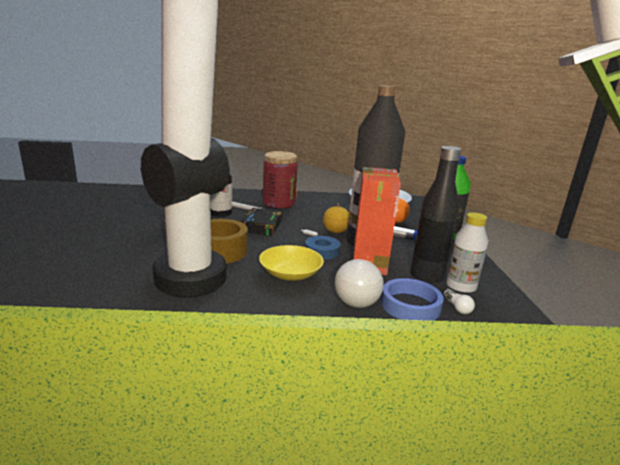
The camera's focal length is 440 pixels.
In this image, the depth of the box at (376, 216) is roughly 29.7 inches.
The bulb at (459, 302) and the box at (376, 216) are 7.5 inches apart.
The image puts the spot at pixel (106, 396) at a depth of 18.2 inches.
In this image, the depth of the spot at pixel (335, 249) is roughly 33.1 inches.
